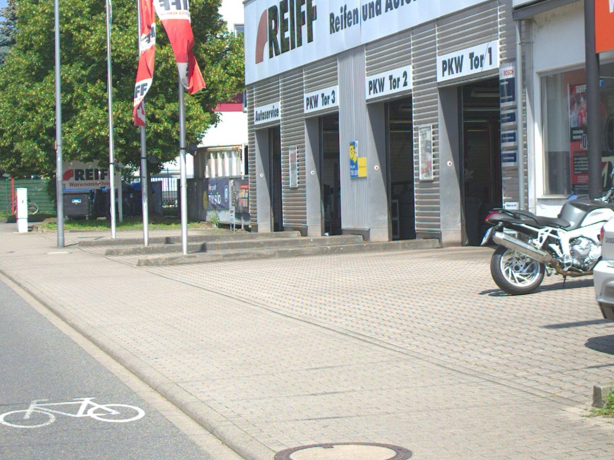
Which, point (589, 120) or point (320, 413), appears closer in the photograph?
point (320, 413)

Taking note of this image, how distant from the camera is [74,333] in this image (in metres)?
15.7

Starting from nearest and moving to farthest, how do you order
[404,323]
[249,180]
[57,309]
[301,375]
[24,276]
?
1. [301,375]
2. [404,323]
3. [57,309]
4. [24,276]
5. [249,180]

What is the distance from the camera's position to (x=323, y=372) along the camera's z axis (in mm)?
11716

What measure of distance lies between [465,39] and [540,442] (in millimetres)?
19841

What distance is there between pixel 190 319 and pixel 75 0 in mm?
34637

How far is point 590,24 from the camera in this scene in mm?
22825

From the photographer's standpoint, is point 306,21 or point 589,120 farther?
point 306,21

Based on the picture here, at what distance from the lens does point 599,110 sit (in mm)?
23639

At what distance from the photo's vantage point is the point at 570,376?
35.6 ft

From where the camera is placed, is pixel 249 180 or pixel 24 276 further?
pixel 249 180

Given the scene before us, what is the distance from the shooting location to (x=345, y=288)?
19.4 meters

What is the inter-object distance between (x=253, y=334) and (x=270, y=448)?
623cm

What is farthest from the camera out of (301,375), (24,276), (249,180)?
(249,180)

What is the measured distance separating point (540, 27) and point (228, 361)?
1320cm

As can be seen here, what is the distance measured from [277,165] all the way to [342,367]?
101 ft

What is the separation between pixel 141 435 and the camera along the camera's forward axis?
372 inches

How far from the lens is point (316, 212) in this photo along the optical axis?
125 feet

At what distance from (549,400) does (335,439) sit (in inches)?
73.8

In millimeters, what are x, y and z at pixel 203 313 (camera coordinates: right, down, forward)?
(-1180, 952, 17071)

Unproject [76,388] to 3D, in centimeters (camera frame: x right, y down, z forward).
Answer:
(-179, 122, 1156)

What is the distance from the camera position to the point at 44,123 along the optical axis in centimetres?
4939

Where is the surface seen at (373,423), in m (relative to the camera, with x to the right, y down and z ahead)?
(0.41, 1.19, 9.28)
